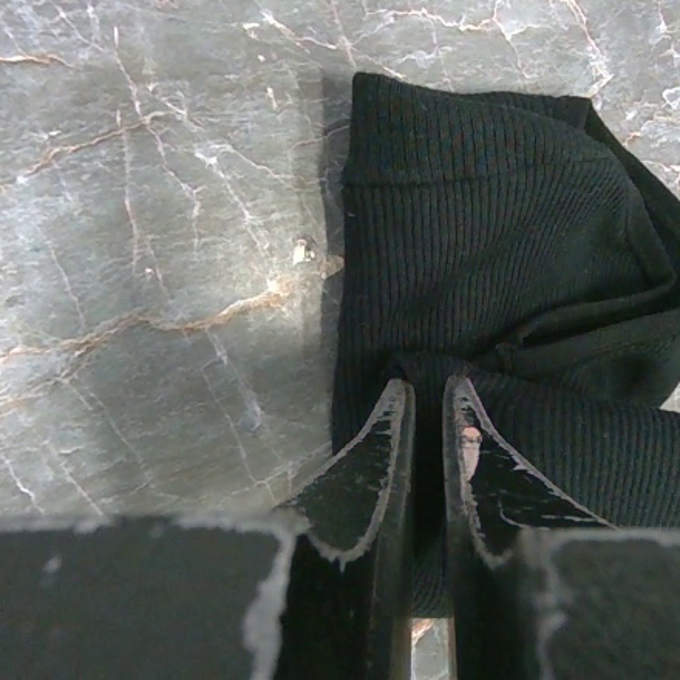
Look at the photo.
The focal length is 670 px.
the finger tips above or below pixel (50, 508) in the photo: above
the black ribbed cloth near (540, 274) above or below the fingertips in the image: above
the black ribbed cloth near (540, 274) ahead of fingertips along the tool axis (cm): 3.0
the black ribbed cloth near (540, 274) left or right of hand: right
